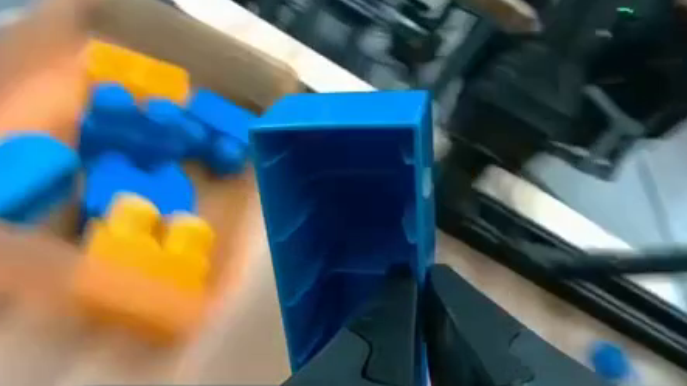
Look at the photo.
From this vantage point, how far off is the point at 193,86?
46.2 centimetres
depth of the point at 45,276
26.1 centimetres
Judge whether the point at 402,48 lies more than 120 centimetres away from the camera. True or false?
True
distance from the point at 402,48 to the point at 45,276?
236.8 centimetres
